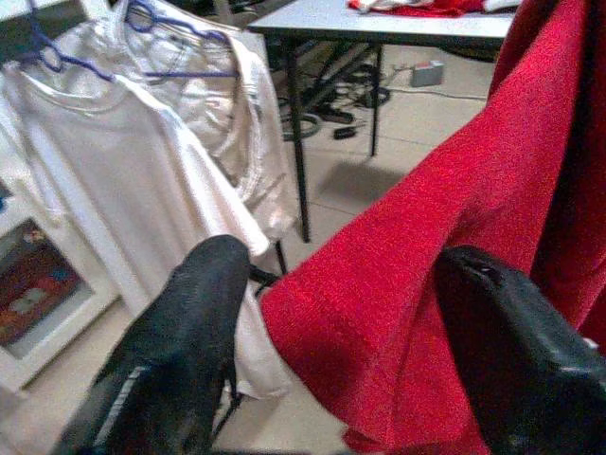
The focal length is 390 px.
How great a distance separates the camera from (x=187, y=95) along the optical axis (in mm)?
624

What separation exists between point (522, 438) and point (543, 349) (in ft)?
0.056

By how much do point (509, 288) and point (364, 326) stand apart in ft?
0.095

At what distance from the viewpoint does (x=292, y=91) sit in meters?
0.945

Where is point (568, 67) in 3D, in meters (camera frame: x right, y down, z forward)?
(0.073, -0.046, 0.106)

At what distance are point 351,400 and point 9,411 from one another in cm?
126.1

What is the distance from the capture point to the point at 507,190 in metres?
0.104

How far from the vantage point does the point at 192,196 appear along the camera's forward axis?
0.501m

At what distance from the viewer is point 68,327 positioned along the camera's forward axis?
1054mm

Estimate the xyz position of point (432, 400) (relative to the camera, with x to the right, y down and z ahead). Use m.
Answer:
(0.036, 0.048, 0.109)

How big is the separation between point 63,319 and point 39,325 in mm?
62

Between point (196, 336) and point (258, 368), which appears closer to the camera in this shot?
point (196, 336)

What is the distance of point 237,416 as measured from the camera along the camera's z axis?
90.7 centimetres

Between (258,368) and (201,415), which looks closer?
(201,415)

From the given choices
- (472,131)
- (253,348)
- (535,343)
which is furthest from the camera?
(253,348)

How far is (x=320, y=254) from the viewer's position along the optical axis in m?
0.087

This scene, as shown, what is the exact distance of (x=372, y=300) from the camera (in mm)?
78

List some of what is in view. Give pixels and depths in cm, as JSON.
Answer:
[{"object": "red shirt", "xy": [426, 246], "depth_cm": 8.4}]
